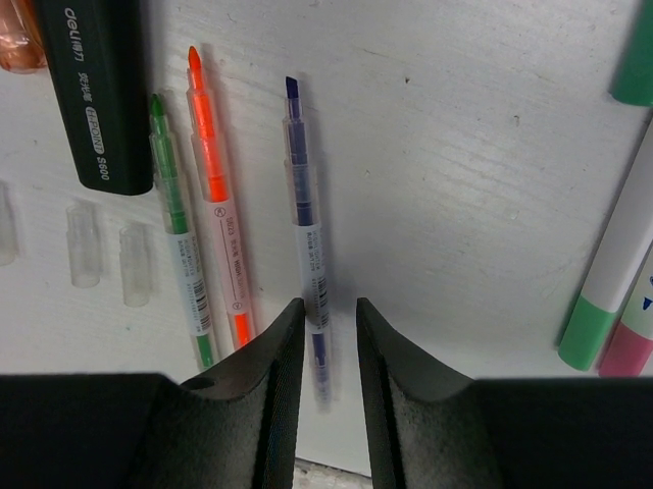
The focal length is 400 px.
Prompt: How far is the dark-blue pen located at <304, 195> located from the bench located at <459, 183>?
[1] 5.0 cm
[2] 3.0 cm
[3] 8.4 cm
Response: [1]

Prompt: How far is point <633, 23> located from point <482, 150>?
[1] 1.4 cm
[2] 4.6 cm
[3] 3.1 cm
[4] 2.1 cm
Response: [2]

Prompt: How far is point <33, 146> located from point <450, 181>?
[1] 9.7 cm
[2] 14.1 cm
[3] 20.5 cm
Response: [2]

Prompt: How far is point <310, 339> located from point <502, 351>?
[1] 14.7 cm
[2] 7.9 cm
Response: [2]

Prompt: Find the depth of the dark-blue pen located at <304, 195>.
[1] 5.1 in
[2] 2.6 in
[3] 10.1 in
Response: [1]

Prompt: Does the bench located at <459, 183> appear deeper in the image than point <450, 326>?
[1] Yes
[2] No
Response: [2]

